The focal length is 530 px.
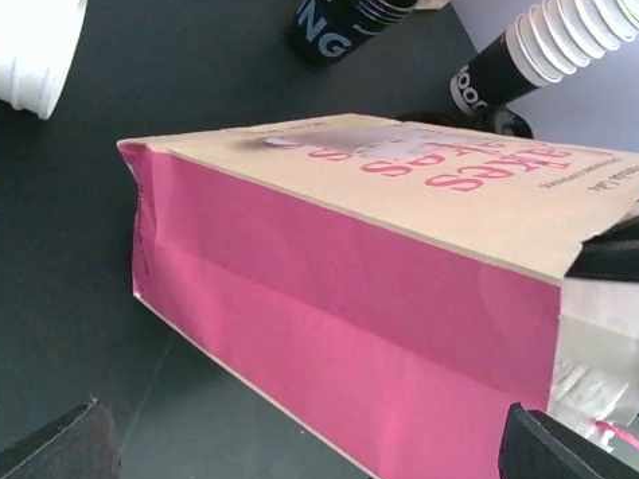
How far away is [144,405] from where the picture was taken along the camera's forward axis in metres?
0.338

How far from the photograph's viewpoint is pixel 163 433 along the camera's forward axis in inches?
13.36

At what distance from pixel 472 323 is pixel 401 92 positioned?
0.494m

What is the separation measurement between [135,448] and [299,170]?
0.214 metres

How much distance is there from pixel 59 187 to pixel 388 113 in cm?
36.2

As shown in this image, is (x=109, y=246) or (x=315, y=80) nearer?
(x=109, y=246)

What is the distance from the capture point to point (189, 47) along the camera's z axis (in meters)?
0.453

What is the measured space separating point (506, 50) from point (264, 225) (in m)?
0.499

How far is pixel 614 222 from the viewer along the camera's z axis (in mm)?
173

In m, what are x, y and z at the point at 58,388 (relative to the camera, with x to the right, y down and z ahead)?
(-0.158, 0.090, 0.312)

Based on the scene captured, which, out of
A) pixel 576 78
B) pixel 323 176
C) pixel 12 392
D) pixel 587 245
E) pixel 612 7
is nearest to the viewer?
pixel 587 245

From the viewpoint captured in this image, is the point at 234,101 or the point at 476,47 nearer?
the point at 234,101

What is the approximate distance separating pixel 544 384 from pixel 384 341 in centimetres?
5.9

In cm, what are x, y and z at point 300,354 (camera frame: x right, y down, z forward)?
(-0.8, 5.1, 23.2)

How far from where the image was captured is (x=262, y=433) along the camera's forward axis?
381mm

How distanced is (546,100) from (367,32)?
1.213ft

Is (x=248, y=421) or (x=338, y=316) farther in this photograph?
(x=248, y=421)

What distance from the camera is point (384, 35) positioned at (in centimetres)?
63.1

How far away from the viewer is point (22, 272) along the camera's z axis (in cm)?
32.0

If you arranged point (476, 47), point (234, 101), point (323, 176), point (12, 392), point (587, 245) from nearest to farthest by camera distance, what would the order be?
point (587, 245), point (323, 176), point (12, 392), point (234, 101), point (476, 47)

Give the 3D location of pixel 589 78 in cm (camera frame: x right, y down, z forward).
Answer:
(35.3, -21.0, 69.8)

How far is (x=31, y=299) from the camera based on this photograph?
0.318 metres

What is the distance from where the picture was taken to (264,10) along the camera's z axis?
0.524 m
